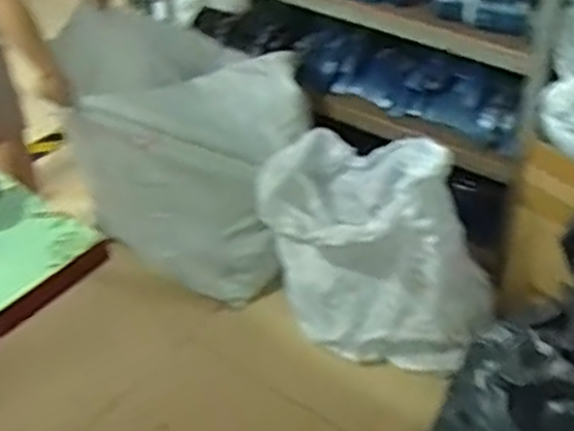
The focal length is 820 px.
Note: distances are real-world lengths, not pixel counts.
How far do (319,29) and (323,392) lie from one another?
2.913 feet

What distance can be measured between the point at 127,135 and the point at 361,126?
0.602 meters

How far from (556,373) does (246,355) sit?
97.6 cm

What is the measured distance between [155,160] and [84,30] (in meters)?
0.353

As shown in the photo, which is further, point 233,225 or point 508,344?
point 233,225

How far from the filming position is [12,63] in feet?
6.994

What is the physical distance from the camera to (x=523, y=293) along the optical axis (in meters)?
1.831

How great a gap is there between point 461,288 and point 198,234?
0.640m

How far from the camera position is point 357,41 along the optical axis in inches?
81.51

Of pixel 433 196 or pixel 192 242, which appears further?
pixel 192 242

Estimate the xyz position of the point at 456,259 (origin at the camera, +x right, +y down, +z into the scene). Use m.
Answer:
(0.367, 0.094, 1.779)

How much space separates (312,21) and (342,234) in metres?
0.593

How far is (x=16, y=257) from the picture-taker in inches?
46.46

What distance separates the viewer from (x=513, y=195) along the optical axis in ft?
5.817

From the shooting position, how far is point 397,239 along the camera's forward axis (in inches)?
66.25

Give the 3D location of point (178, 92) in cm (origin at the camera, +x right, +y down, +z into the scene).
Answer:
(-26.4, -29.9, 197.2)

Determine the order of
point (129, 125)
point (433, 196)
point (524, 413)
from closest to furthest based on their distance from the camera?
1. point (524, 413)
2. point (433, 196)
3. point (129, 125)

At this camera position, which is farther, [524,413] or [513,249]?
[513,249]

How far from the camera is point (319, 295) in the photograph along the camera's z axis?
1.951 meters

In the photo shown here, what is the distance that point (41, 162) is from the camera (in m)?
2.446

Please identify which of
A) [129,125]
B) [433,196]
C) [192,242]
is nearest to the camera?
[433,196]

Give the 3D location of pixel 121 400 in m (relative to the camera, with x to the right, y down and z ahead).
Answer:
(-0.366, 0.406, 1.848)

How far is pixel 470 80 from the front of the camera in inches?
75.80
